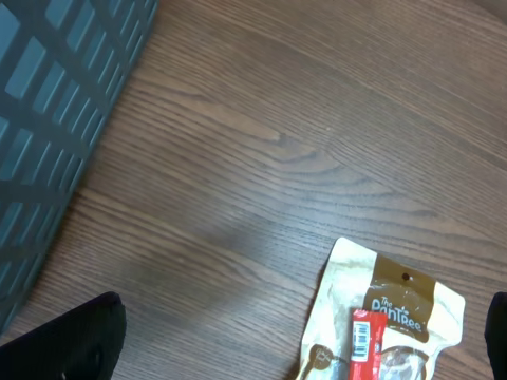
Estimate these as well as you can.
- left or right of the gripper, the packet seen at <368, 283>?
= right
- Find the depth of the packet seen at <368, 283>. [centimetres] Just the number.
= 32.5
